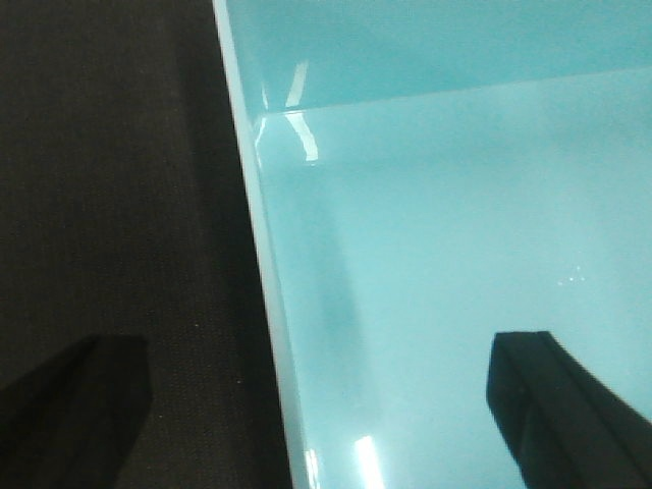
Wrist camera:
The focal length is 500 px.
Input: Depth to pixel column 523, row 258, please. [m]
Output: 0.248
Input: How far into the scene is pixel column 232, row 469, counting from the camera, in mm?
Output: 212
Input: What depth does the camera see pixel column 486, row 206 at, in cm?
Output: 25.2
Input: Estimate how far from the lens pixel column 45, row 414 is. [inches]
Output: 3.1
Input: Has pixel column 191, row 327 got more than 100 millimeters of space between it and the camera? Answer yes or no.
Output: yes
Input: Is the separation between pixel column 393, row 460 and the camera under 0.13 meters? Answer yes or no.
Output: no
